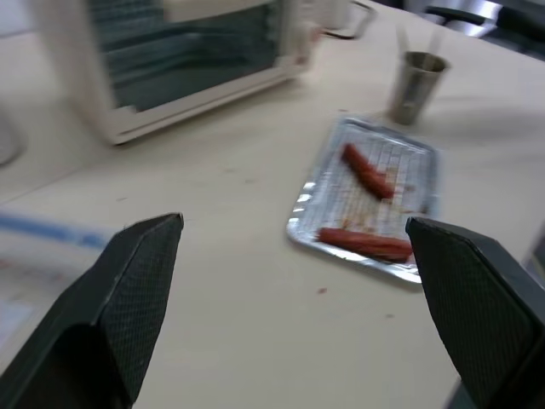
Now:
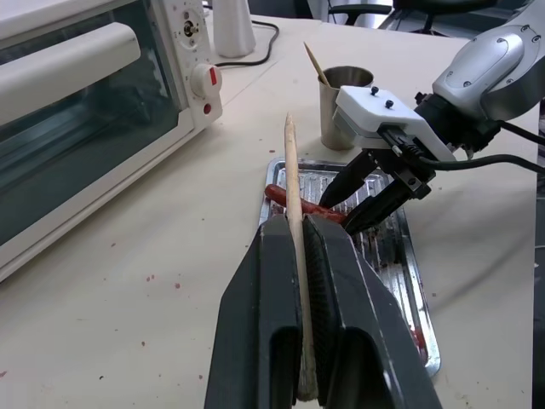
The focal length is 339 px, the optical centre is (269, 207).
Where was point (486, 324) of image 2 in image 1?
hidden
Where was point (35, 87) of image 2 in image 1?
out of view
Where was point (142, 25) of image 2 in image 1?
out of view
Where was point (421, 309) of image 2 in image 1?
hidden
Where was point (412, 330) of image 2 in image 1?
hidden
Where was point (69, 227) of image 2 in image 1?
[175, 120]
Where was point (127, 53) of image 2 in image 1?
out of view
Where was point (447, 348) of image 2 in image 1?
hidden
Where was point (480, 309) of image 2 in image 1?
hidden
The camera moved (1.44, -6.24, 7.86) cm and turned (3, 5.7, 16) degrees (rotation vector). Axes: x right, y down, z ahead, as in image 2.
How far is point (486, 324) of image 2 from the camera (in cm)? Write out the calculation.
Same point in image 1: hidden, so can't triangulate
Depth ~ 25.6 cm
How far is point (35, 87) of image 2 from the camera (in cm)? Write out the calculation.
Same point in image 1: out of view, so can't triangulate
Depth ~ 22.7 cm
